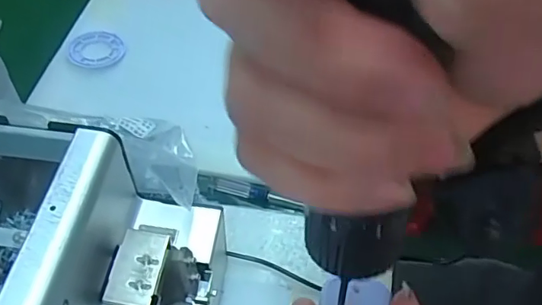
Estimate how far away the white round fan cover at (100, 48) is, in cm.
54.0
